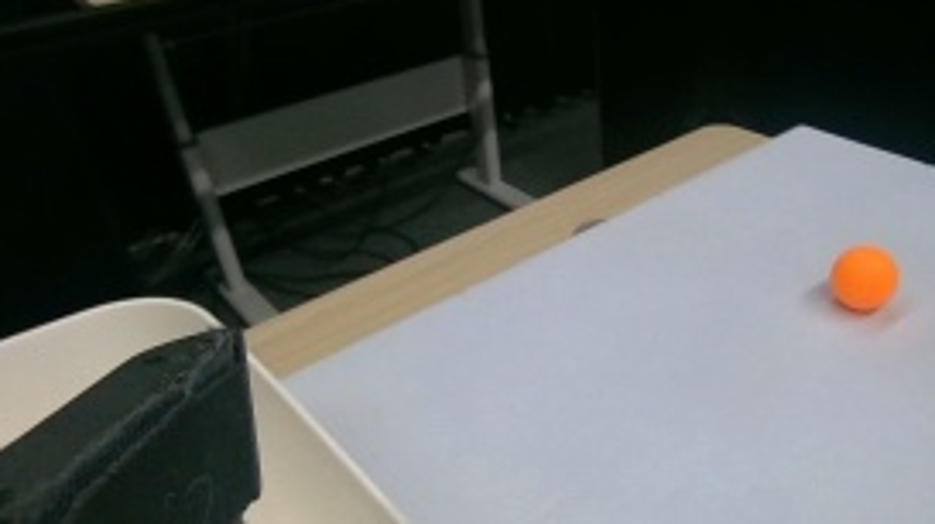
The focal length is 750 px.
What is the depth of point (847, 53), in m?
0.978
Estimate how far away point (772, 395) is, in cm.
42.4
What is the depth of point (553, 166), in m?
2.205
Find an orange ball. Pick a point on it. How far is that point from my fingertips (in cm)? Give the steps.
Where the fingertips would meet: pixel (615, 354), depth: about 11.4 cm
Orange ball: pixel (868, 268), depth: about 45.8 cm
Forward = object depth - fingertip depth = 45.8 - 11.4 = 34.4 cm
Right of the fingertips: about 18.6 cm
Down from the fingertips: about -3.0 cm
Distance = sqrt(forward^2 + right^2 + down^2) = sqrt(34.4^2 + 18.6^2 + (-3.0)^2) = 39.2 cm
